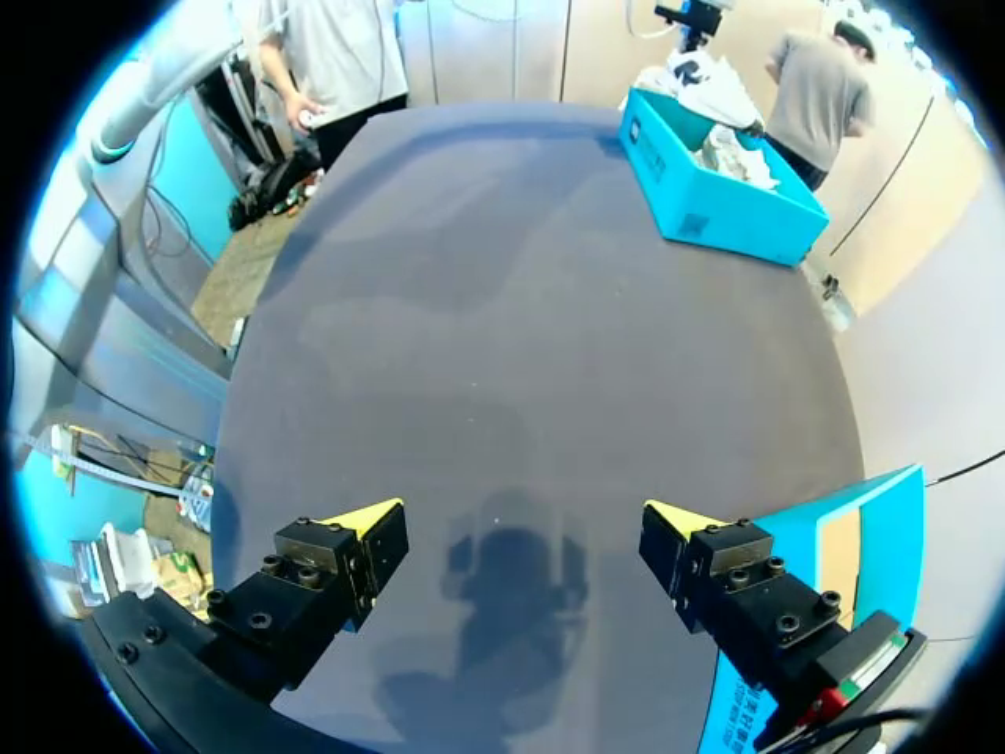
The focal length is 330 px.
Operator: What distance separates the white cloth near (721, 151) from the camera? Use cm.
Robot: ~44.8 cm.
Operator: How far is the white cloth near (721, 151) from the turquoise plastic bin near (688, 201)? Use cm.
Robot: ~28.2 cm.
